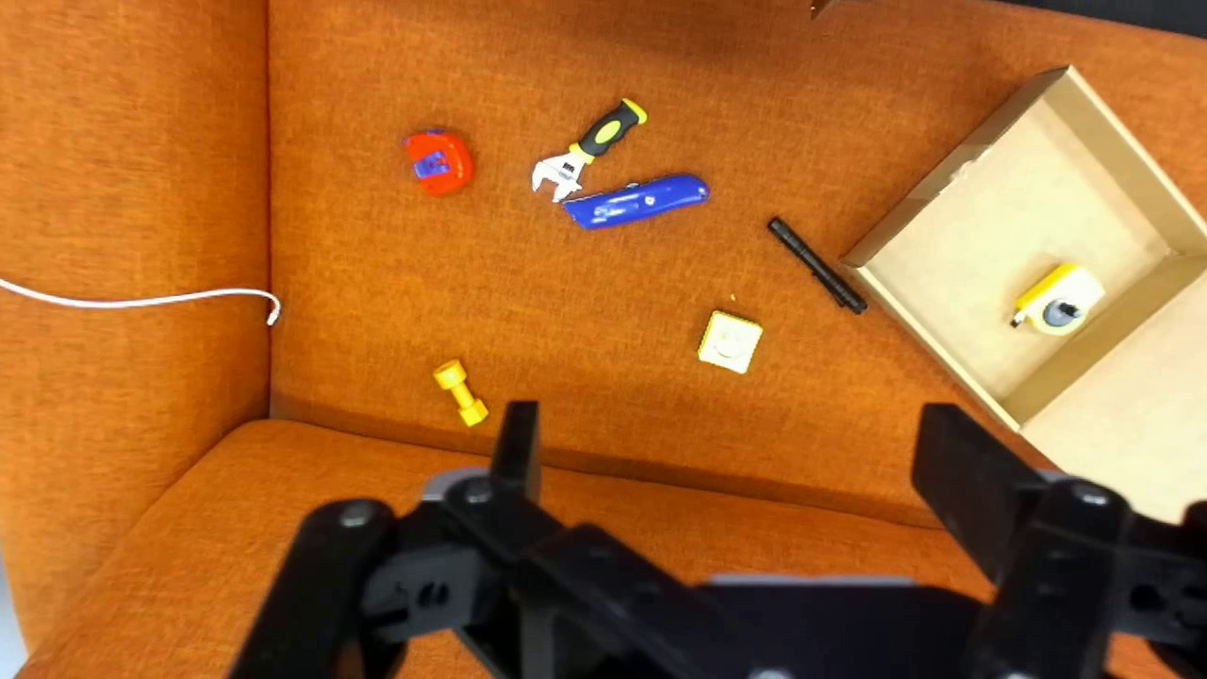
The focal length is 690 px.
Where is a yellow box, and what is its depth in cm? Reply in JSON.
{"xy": [731, 341], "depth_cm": 71.3}
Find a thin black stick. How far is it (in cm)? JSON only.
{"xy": [816, 264], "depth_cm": 68.2}
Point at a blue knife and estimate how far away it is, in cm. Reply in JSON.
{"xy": [636, 200], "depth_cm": 67.8}
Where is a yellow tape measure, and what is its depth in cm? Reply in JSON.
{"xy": [1061, 301], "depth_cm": 66.9}
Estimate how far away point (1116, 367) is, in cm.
66.3
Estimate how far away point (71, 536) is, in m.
0.663
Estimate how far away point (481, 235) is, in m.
0.716
